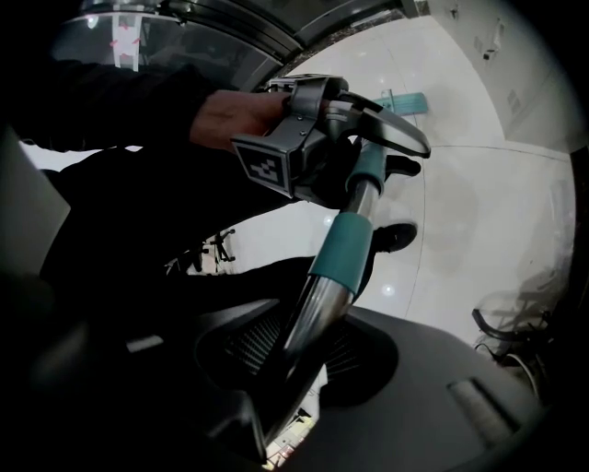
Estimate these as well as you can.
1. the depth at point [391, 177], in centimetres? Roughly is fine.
48
